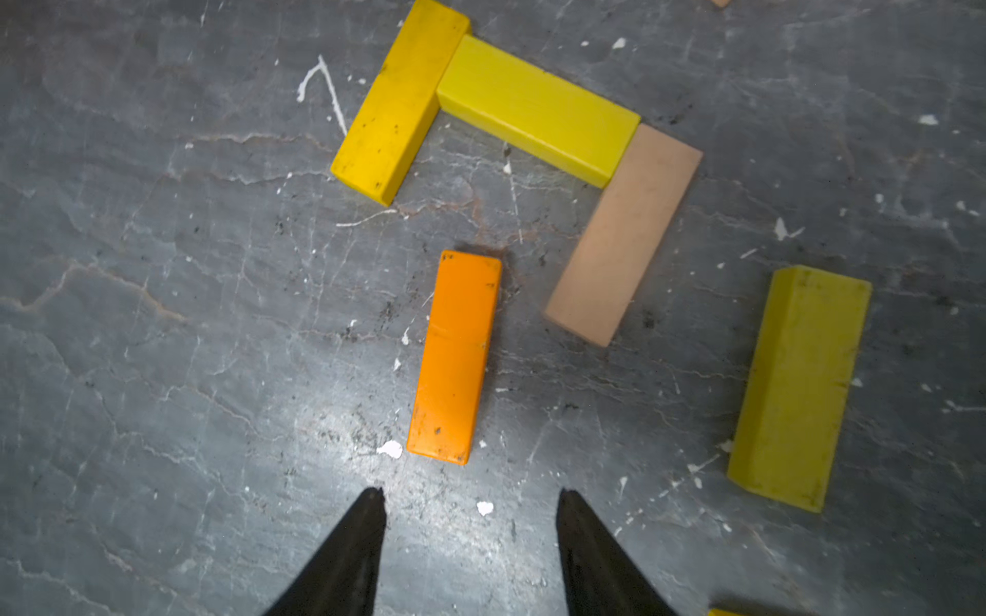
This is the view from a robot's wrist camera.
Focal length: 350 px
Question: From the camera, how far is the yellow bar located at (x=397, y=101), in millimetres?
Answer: 162 millimetres

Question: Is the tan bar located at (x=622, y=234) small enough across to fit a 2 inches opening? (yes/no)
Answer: yes

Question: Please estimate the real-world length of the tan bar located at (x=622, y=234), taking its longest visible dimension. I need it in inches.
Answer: 3.5 inches

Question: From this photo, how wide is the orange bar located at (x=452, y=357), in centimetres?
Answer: 2.8 centimetres

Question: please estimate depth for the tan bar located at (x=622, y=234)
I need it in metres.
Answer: 0.149 metres

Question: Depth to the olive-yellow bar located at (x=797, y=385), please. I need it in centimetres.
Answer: 14.0 centimetres

